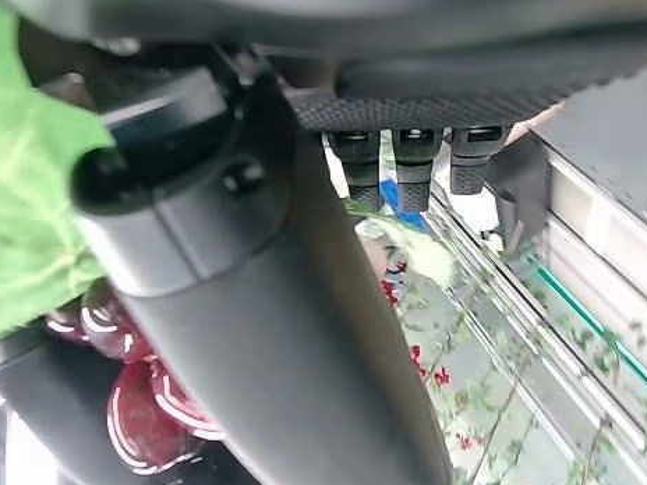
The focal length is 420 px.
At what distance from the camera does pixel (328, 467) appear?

~73 millimeters

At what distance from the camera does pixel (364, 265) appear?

~69 millimeters

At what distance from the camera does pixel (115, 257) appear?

~55 millimeters

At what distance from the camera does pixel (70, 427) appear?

~188 millimeters

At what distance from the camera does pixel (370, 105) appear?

~87 millimeters

